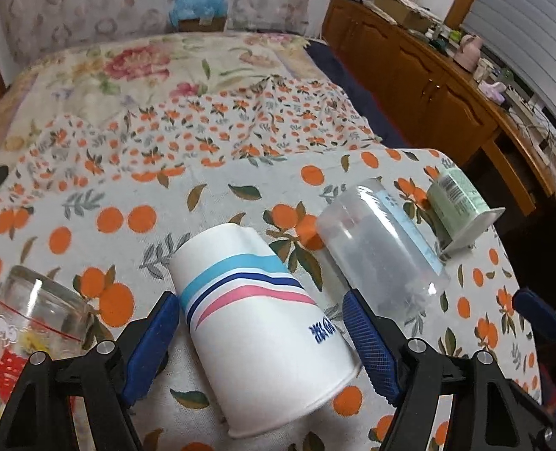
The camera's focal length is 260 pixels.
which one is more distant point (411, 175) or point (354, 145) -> Point (354, 145).
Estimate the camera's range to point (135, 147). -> 51.3 centimetres.
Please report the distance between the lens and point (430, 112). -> 109.0 centimetres.
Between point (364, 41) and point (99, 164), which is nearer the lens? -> Point (99, 164).
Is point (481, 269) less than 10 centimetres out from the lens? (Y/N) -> N.
